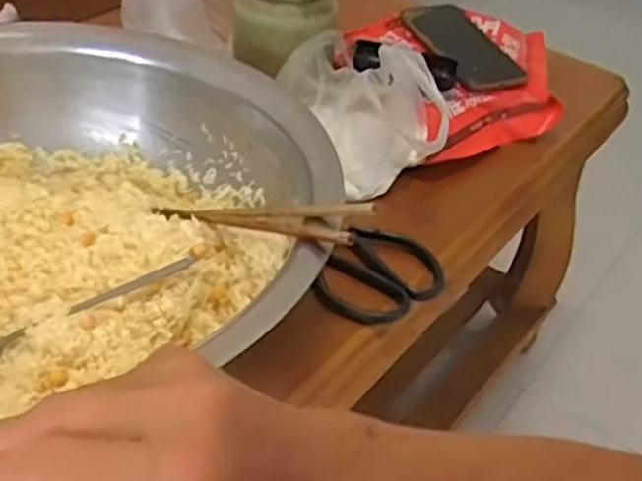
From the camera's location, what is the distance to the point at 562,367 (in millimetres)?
1068

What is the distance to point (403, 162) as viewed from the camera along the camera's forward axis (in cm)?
67.1

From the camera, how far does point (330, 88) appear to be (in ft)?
2.26

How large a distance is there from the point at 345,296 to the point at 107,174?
0.711 ft

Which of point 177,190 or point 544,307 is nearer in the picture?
point 177,190

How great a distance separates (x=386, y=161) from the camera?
672 mm

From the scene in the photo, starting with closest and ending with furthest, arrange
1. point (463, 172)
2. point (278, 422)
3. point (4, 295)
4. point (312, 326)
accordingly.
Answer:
point (278, 422) → point (4, 295) → point (312, 326) → point (463, 172)

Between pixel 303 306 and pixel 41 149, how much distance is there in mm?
266

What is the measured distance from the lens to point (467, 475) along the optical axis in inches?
10.47

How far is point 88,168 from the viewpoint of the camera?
63.8 centimetres

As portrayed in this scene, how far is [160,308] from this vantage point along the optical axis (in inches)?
18.06

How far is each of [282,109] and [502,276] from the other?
0.64m

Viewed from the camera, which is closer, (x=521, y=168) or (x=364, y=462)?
(x=364, y=462)

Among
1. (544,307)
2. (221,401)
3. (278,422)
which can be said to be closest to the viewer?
(221,401)

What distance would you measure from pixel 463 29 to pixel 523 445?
0.65 metres

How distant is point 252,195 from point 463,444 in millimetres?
345

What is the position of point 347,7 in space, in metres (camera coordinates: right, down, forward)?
(0.036, -0.318, 1.032)

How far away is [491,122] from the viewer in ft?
2.47

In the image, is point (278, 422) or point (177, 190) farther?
point (177, 190)

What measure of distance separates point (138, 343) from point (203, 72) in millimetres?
257

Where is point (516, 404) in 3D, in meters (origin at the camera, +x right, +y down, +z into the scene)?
(0.296, 0.249, 1.134)

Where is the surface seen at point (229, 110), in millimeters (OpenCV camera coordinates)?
(-71, -101, 593)

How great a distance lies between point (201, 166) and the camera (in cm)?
61.8
